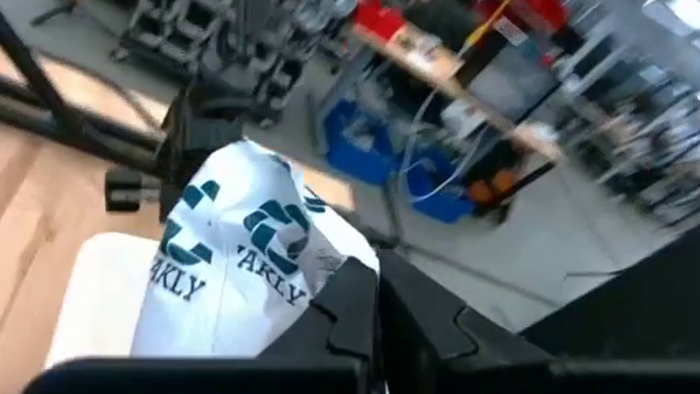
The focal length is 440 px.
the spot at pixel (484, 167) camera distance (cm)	297
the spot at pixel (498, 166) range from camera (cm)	298
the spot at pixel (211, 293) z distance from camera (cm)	11
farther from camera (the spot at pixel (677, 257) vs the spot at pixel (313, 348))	spot at pixel (677, 257)
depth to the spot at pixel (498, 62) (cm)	219
